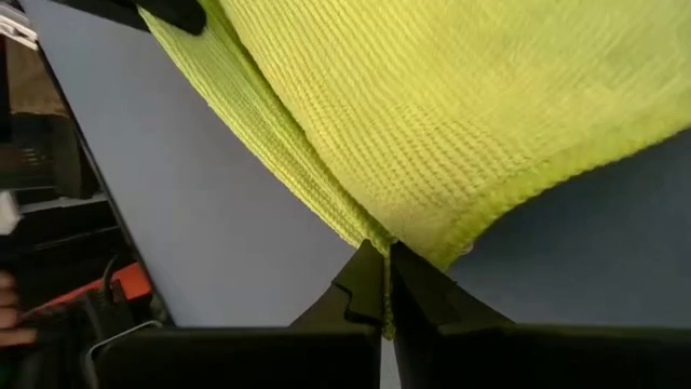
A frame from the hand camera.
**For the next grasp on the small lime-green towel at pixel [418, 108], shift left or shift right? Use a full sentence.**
Horizontally, the small lime-green towel at pixel [418, 108] is offset from the gripper to the right.

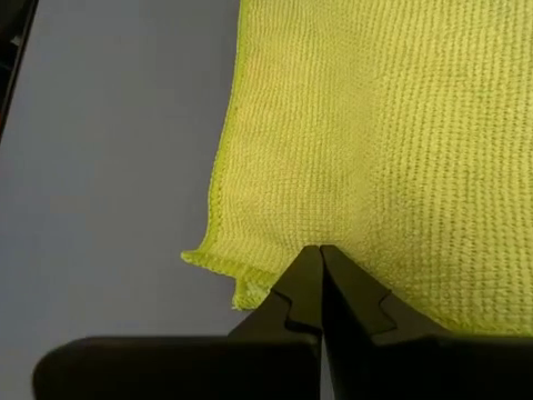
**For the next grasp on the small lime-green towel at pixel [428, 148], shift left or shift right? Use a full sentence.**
Horizontally, the small lime-green towel is offset from the gripper to the right.

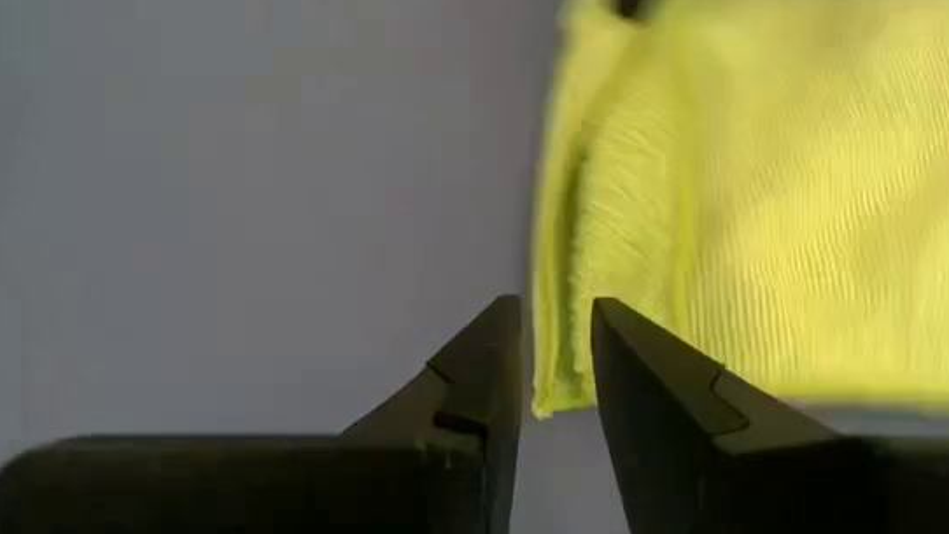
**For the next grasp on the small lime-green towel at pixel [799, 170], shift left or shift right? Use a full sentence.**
Horizontally, the small lime-green towel is offset from the gripper to the right.

